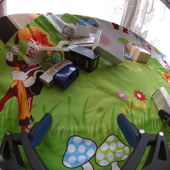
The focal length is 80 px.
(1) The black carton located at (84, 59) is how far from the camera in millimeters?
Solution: 170 mm.
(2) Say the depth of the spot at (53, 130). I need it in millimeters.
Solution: 99 mm.
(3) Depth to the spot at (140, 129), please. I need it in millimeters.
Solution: 63 mm.
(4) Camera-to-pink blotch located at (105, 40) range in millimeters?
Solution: 176 mm.
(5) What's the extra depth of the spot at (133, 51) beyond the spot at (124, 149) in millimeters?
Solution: 195 mm.
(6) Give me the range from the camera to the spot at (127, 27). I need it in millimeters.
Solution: 328 mm.
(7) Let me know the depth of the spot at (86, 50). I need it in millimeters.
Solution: 178 mm.
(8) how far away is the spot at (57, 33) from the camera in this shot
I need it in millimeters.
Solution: 212 mm.
